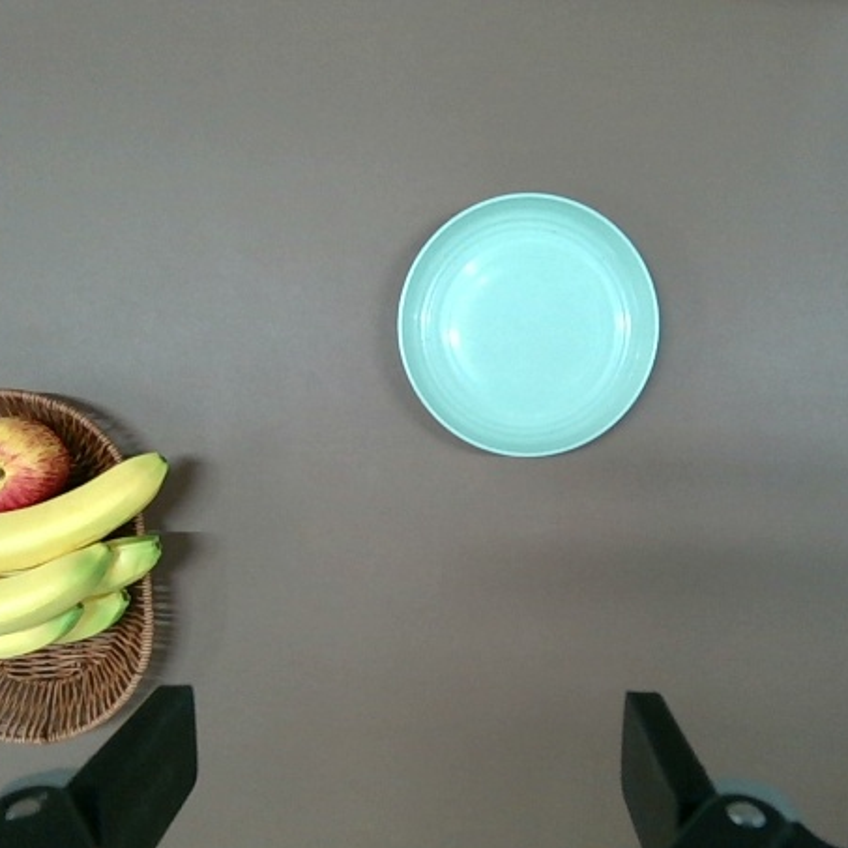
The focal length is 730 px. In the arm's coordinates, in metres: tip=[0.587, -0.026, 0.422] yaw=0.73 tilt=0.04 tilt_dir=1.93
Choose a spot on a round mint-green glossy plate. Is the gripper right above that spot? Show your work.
Round mint-green glossy plate: at (528, 319)
Going straight down, the gripper lands at: (438, 506)
Offset right in the image ≈ 0.075 m
Offset up in the image ≈ 0.148 m
Image right, in the arm's axes = (cos(yaw), sin(yaw)) = (cos(0.73), sin(0.73)) = (0.745, 0.667)
Image up, in the arm's axes = (-sin(yaw), cos(yaw)) = (-0.667, 0.745)
Move = offset right · image right + offset up · image up = 0.075 · (0.745, 0.667) + 0.148 · (-0.667, 0.745) = (-0.043, 0.160) m
Target = tip + move = (0.587, -0.026) + (-0.043, 0.160) = (0.544, 0.134) m
Distance to move = √((-0.043)² + 0.160²) = 0.166 m
Lined up (within 0.02 m)? 0.166 ≥ 0.02, so no
